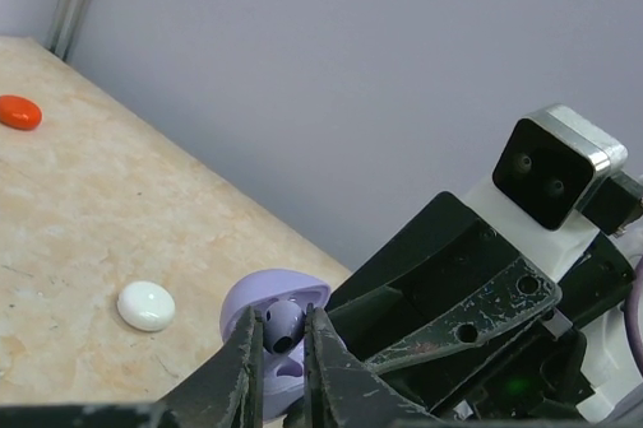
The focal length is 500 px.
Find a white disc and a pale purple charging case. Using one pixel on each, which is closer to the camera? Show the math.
White disc: at (144, 302), depth ≈ 41.9 cm
Pale purple charging case: at (264, 287), depth ≈ 16.3 cm
Comparison: 16.3 < 41.9
Closer to the camera: pale purple charging case
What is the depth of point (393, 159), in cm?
68.5
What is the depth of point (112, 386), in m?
0.362
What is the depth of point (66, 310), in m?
0.393
